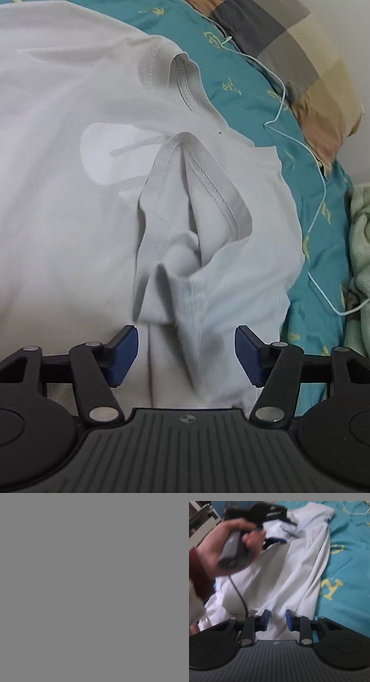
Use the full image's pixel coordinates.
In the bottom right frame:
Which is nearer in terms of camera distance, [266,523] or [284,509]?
[284,509]

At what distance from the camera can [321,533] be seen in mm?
223

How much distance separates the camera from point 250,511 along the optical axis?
15.8 centimetres

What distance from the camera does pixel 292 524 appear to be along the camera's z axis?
0.235m

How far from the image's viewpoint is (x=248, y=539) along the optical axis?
0.128 m

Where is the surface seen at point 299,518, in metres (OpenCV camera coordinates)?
(0.078, -0.275, 0.315)

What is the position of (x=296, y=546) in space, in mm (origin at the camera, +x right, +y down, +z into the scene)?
(43, -110, 234)

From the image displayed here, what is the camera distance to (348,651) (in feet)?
0.139

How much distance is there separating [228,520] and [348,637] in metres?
0.243

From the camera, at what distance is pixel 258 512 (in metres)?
0.167

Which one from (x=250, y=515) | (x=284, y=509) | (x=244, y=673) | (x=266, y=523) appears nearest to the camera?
(x=244, y=673)

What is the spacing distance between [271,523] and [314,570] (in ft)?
1.168

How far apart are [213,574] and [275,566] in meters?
0.149

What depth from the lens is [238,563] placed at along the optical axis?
122 mm

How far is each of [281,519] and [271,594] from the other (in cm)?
18.5

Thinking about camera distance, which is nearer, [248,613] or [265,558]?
[248,613]

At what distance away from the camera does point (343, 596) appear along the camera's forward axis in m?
0.166
